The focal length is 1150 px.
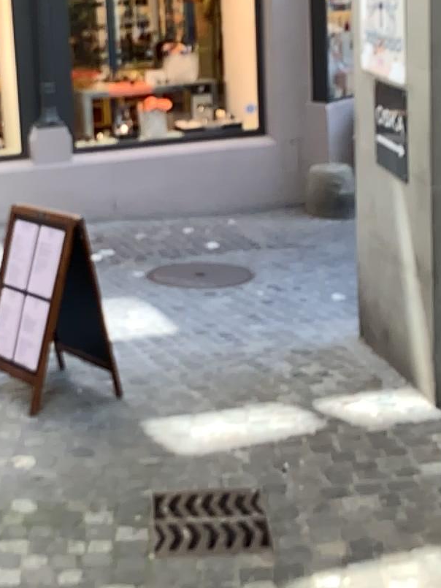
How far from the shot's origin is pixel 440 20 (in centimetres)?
442

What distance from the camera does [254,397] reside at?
5.09 meters

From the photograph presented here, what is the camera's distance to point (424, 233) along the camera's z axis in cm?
474

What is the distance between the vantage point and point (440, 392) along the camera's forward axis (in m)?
4.79

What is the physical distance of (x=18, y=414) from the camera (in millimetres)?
4904
